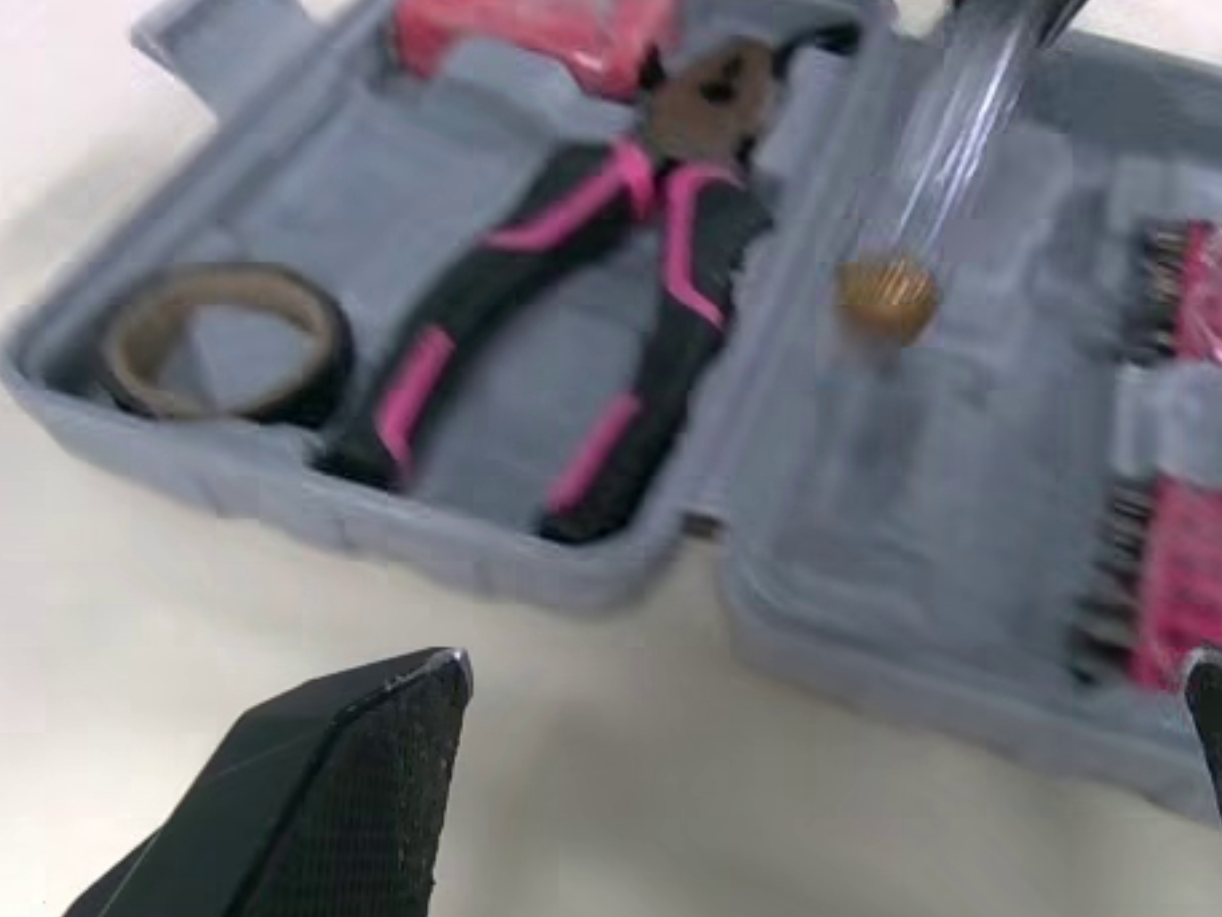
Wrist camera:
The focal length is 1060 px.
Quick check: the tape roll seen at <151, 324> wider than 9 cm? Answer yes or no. No.
